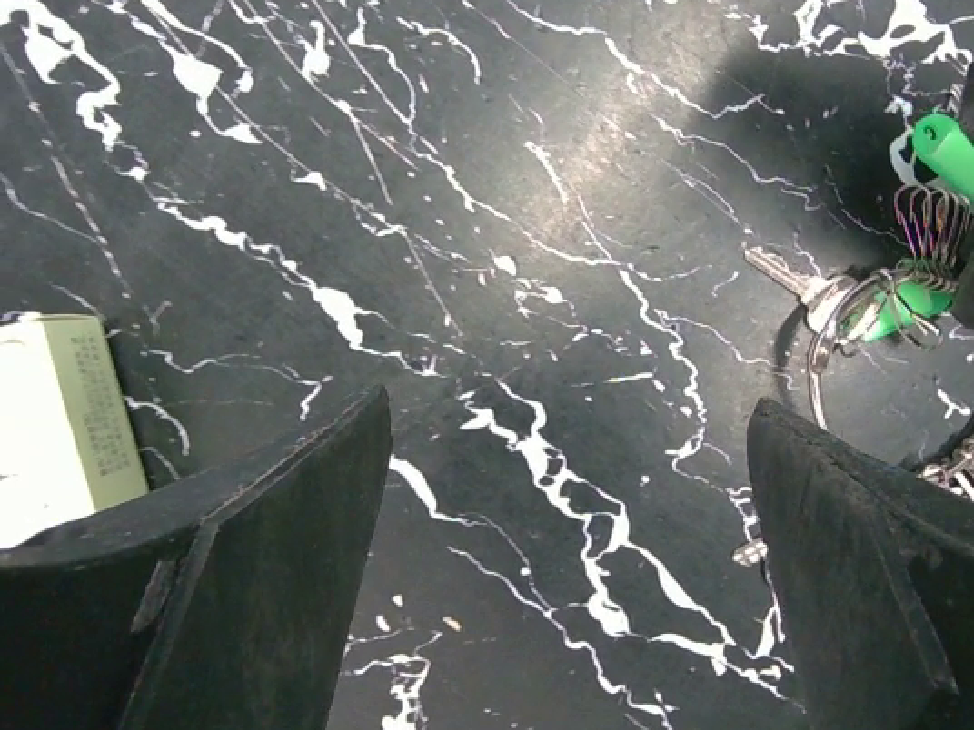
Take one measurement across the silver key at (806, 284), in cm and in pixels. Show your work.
Physical size ~ 3.9 cm
Edges: (755, 247), (836, 306)
Size in pixels = sqrt((836 - 755)**2 + (306 - 247)**2) = 100 px
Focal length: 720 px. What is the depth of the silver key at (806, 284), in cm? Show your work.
Depth = focal length * physical size / size in pixels = 720 * 3.9 / 100 = 28.1 cm
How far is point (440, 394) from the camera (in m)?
0.28
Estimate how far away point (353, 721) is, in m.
0.29
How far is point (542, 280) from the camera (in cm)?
28.0
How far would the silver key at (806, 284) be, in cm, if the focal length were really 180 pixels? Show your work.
Depth = focal length * physical size / size in pixels = 180 * 3.9 / 100 = 7.0 cm
